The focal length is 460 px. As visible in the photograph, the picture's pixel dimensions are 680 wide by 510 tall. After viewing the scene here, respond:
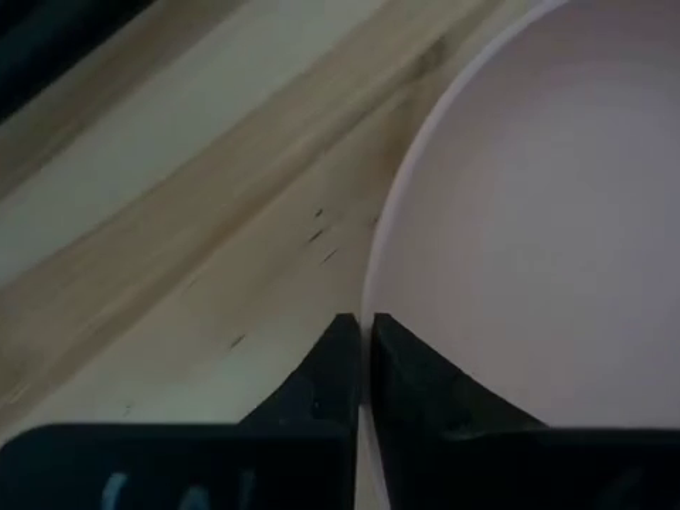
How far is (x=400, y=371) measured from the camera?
0.076m

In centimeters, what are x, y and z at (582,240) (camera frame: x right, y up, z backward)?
(8.6, 0.5, -16.4)

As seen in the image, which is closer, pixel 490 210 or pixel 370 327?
pixel 370 327

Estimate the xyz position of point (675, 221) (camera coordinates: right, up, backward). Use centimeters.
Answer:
(12.4, 1.2, -17.2)

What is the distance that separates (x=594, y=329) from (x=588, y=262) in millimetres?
25

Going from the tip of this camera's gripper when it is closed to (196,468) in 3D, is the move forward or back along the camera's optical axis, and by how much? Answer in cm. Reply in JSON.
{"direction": "back", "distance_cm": 7.5}

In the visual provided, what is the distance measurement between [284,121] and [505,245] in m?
0.083

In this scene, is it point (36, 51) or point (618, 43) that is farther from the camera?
point (618, 43)

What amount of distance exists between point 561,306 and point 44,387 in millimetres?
170

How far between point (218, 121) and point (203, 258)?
41 mm

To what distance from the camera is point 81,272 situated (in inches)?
5.05

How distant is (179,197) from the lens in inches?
5.22

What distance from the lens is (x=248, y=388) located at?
14.3cm

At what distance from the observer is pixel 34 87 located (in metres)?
0.121

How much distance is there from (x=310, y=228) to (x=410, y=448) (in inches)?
3.28

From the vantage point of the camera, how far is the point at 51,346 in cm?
12.8

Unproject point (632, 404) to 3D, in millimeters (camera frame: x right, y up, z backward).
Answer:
(105, -54, -165)

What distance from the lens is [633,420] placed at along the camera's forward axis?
16.2cm

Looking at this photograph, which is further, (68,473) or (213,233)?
(213,233)

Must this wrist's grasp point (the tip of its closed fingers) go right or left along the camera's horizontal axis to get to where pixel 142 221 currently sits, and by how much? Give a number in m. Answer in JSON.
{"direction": "left", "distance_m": 0.064}

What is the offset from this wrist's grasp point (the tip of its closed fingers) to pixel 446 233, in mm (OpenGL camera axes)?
(27, 27, -36)

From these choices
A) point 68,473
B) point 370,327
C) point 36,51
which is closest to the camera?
point 68,473

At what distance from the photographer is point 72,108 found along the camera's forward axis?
0.124 metres

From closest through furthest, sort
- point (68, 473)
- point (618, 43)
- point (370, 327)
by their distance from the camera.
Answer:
point (68, 473), point (370, 327), point (618, 43)

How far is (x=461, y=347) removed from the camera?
0.148 meters

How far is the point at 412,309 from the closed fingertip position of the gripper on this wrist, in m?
0.031

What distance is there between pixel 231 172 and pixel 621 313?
0.148 metres
